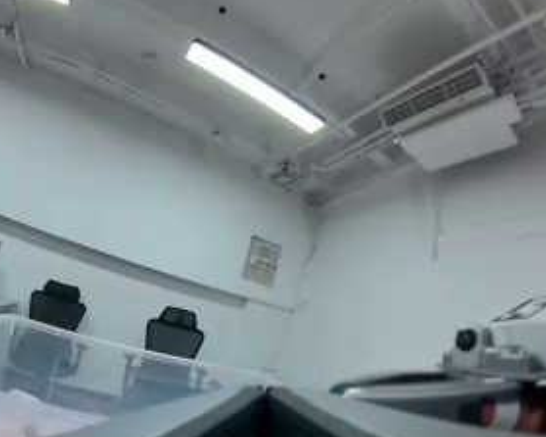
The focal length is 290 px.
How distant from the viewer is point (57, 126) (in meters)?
2.506

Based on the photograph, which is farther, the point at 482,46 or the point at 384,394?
the point at 482,46

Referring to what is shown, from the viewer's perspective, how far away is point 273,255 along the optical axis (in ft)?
11.647

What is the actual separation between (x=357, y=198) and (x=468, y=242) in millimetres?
1494

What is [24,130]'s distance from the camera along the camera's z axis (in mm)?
2323

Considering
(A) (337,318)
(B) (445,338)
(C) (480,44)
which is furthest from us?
(A) (337,318)

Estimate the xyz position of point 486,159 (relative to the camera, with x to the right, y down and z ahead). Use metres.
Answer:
(1.891, -0.544, 2.317)

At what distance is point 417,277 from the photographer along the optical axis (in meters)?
2.463

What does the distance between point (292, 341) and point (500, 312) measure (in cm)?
226.0

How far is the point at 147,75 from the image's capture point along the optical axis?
267.1cm

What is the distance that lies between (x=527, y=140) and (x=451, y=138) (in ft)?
2.426

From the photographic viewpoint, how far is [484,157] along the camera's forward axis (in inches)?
92.11

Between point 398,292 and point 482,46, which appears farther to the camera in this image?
point 398,292

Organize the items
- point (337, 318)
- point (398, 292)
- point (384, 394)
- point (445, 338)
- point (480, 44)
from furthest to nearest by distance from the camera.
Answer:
1. point (337, 318)
2. point (398, 292)
3. point (445, 338)
4. point (480, 44)
5. point (384, 394)

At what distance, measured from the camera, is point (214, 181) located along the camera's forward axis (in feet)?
10.900

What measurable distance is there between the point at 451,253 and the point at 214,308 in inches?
94.87

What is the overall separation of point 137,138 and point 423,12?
111.45 inches

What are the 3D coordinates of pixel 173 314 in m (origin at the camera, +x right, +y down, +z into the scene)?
(-0.868, 0.833, 2.402)

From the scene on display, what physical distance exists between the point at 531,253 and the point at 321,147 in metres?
2.247

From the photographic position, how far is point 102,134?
8.999 feet

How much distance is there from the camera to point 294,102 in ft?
7.109

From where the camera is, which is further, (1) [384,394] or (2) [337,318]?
(2) [337,318]

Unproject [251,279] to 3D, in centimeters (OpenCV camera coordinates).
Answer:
(-24.6, 70.0, 334.2)
